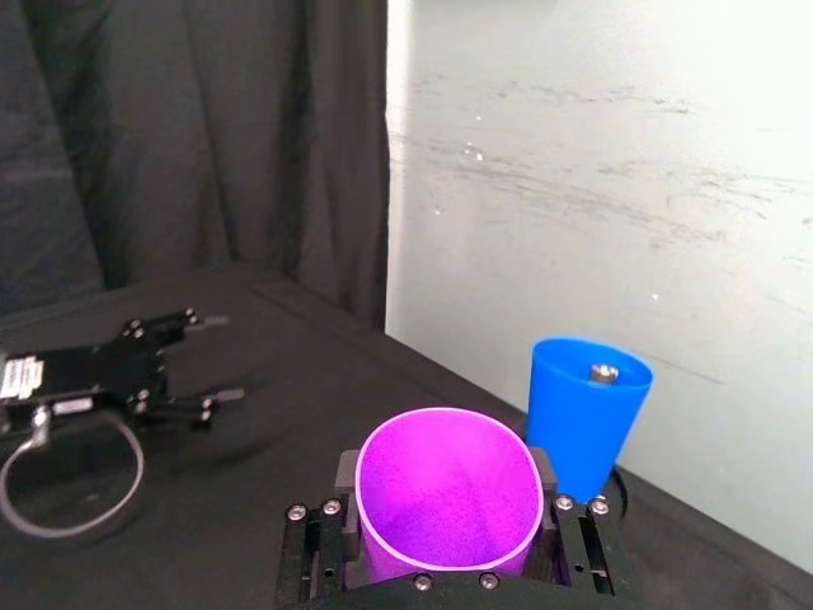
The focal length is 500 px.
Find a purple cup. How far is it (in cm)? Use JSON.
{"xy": [445, 489], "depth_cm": 16.7}
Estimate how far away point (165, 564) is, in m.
0.348
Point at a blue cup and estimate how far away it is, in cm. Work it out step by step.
Location: (584, 407)
Edge pixels: (528, 392), (627, 439)
Span in the image = sqrt((627 - 528)^2 + (439 - 392)^2) = 110 px
Real span ≈ 5.5 cm
Depth = focal length * real span / span in the image = 500 * 5.5 / 110 = 25.0 cm
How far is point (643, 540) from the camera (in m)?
0.376
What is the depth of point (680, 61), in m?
0.572
